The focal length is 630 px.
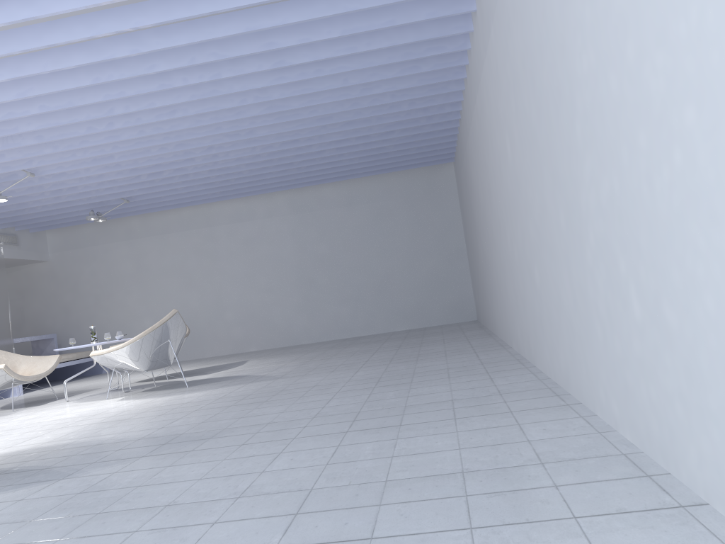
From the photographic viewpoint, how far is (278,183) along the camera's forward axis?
31.2 ft

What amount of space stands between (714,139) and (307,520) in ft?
4.55

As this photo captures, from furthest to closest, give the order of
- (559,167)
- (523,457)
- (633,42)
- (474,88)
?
1. (474,88)
2. (559,167)
3. (523,457)
4. (633,42)

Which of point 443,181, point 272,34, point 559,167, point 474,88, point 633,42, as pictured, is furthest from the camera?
point 443,181

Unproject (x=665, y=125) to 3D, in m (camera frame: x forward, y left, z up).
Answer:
(1.40, -0.68, 0.33)

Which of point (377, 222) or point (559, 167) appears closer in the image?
point (559, 167)

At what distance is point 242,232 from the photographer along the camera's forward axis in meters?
10.4

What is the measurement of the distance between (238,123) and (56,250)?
6058 millimetres

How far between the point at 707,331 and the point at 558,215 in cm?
139

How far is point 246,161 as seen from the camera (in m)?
7.75

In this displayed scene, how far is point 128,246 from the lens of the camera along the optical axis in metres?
10.6

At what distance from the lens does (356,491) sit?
1.97 m

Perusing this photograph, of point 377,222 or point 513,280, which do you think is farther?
point 377,222

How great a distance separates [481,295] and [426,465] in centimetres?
619

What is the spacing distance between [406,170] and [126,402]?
606 centimetres

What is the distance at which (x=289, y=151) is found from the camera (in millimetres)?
7693

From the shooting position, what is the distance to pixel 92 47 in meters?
4.28

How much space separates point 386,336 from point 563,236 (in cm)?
668

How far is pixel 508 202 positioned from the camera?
13.7 feet

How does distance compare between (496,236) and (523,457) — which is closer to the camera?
(523,457)

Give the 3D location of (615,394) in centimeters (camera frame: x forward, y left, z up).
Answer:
(218, -88, -42)

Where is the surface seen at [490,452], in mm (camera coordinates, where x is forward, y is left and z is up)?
(2195, -447, -633)

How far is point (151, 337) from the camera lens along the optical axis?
19.2 feet
